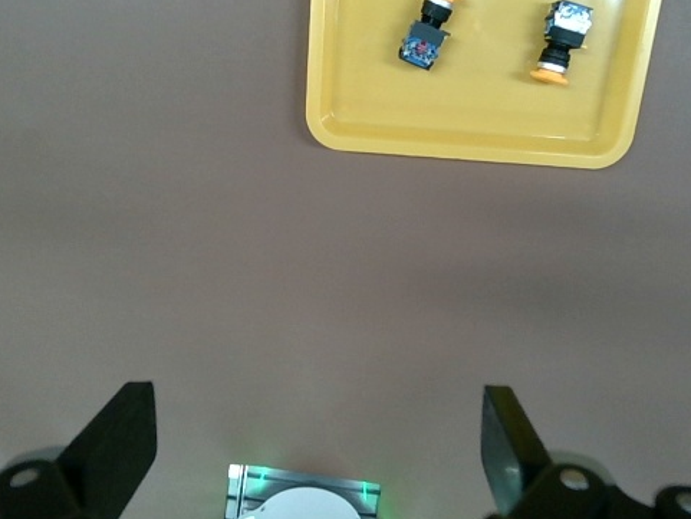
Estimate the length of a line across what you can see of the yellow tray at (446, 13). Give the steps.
Real span ≈ 33.3 cm
Opposite edges: (312, 3), (653, 29)
Apparent span = √((653 - 312)² + (29 - 3)²) = 342 px
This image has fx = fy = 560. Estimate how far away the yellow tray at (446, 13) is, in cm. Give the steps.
Depth = focal length · real span / apparent span = 560 · 33.3 / 342 = 54.5 cm
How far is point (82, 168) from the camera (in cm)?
60.3
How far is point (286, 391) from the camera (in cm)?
67.8
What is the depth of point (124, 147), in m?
0.596
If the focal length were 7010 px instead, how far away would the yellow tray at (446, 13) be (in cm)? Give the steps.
Depth = focal length · real span / apparent span = 7010 · 33.3 / 342 = 682.6 cm
